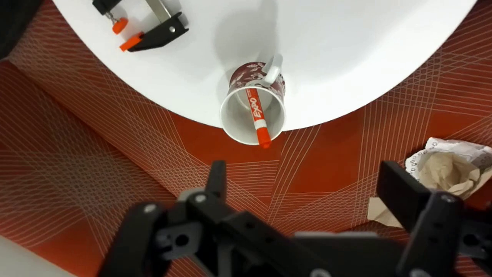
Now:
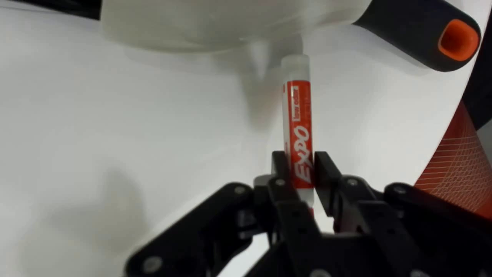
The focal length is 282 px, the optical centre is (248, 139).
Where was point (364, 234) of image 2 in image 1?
on the gripper
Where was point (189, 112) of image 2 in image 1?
out of view
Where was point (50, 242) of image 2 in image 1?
[231, 30]
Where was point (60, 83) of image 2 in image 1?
out of view
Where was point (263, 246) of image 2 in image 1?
[337, 66]
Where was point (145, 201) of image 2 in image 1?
[282, 14]
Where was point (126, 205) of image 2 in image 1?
[272, 15]
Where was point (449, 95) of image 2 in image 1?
out of view
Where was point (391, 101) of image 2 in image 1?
out of view
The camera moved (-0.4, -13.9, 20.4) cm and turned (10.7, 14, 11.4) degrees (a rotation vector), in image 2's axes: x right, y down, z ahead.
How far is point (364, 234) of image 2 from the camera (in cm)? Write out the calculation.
In image 1: it moves with the camera, so can't triangulate
Depth ≈ 9.4 cm
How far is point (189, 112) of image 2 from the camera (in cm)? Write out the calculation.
In image 1: out of view, so can't triangulate
Depth ≈ 18.6 cm
